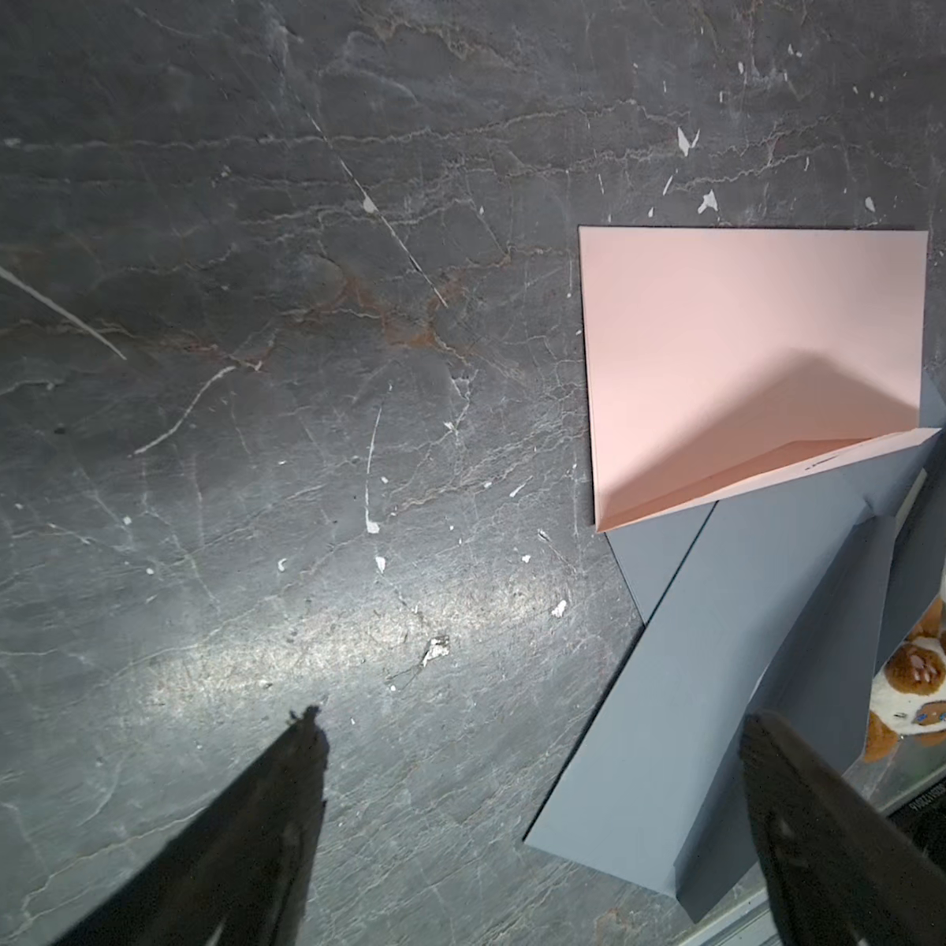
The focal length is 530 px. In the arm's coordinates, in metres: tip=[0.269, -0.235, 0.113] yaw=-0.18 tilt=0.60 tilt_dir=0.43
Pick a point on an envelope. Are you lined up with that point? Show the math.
Envelope: pixel (776, 523)
Spot straight below the gripper: (394, 573)
Offset right in the image ≈ 0.191 m
Offset up in the image ≈ -0.008 m (as if seen from straight overhead; perspective puts the point's pixel above the landing spot)
Image right, in the arm's axes = (cos(yaw), sin(yaw)) = (cos(-0.18), sin(-0.18)) = (0.984, -0.179)
Image up, in the arm's axes = (-sin(yaw), cos(yaw)) = (0.179, 0.984)
Move = offset right · image right + offset up · image up = 0.191 · (0.984, -0.179) + (-0.008) · (0.179, 0.984) = (0.187, -0.042) m
Target = tip + move = (0.269, -0.235) + (0.187, -0.042) = (0.456, -0.277) m
Distance to move = √(0.187² + (-0.042)²) = 0.192 m
Lined up (within 0.02 m)? 0.192 ≥ 0.02, so no
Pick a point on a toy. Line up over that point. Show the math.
Toy: pixel (923, 684)
Spot straight below the gripper: (394, 573)
Offset right in the image ≈ 0.279 m
Offset up in the image ≈ -0.098 m
Image right, in the arm's axes = (cos(yaw), sin(yaw)) = (cos(-0.18), sin(-0.18)) = (0.984, -0.179)
Image up, in the arm's axes = (-sin(yaw), cos(yaw)) = (0.179, 0.984)
Move = offset right · image right + offset up · image up = 0.279 · (0.984, -0.179) + (-0.098) · (0.179, 0.984) = (0.257, -0.146) m
Target = tip + move = (0.269, -0.235) + (0.257, -0.146) = (0.526, -0.381) m
Distance to move = √(0.257² + (-0.146)²) = 0.296 m
Lined up before the move (within 0.02 m)? 0.296 ≥ 0.02, so no
